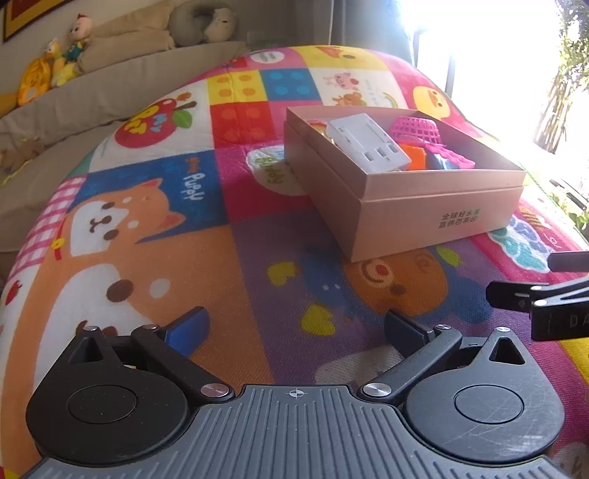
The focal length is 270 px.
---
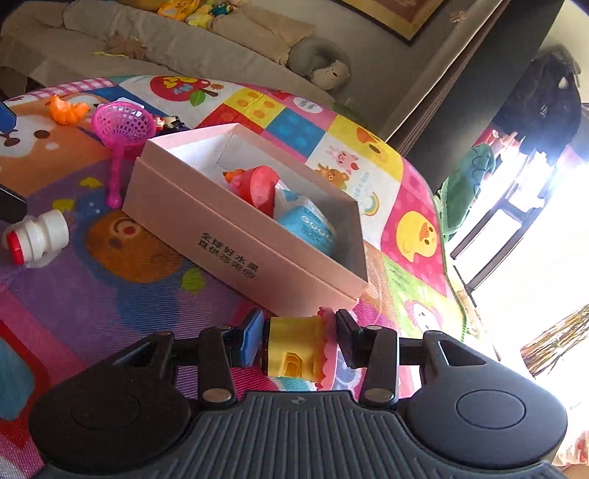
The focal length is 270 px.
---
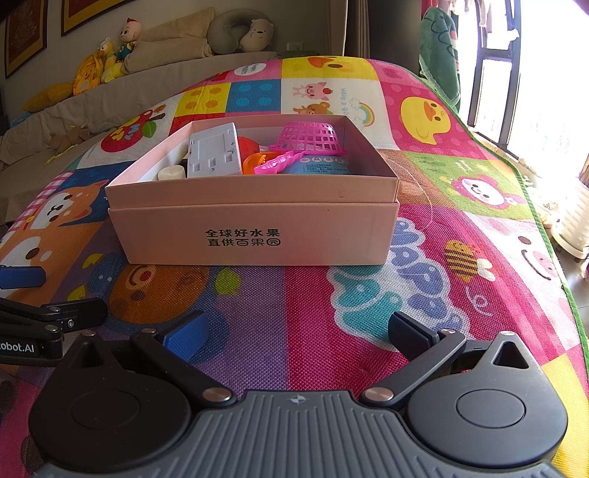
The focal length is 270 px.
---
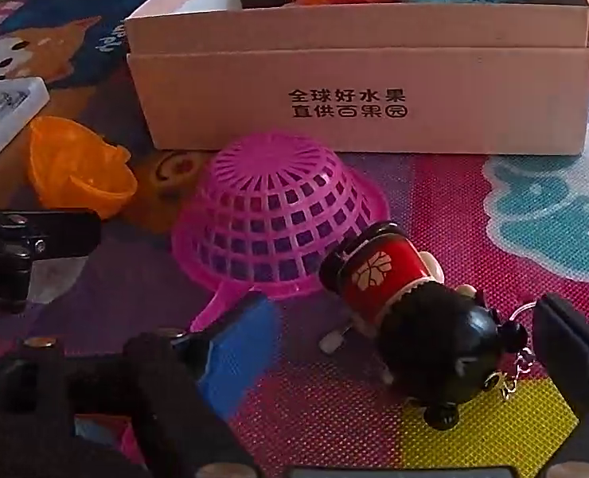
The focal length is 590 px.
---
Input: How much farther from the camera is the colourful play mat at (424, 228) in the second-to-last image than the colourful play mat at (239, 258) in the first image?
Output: 0.033m
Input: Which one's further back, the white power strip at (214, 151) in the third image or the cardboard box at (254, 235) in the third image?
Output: the white power strip
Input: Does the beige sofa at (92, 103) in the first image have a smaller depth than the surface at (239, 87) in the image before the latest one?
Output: no
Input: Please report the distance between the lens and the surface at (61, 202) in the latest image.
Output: 0.237m
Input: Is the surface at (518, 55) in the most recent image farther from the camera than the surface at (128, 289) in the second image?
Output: yes
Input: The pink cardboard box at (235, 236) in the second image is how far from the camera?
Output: 0.189m
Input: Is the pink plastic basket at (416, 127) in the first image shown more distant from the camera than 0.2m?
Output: yes
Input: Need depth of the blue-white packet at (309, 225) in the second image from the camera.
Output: 0.266m
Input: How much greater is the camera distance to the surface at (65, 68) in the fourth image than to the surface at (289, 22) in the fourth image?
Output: 0.175m
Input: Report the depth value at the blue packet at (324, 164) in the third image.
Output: 0.232m
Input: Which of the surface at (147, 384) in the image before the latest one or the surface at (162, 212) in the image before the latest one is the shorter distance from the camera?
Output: the surface at (147, 384) in the image before the latest one
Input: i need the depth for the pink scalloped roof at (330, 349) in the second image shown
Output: 0.121m
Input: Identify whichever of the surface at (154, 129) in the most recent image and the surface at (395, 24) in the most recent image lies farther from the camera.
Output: the surface at (154, 129) in the most recent image
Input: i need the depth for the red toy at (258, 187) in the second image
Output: 0.292m
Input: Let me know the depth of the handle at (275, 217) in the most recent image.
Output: 0.197m
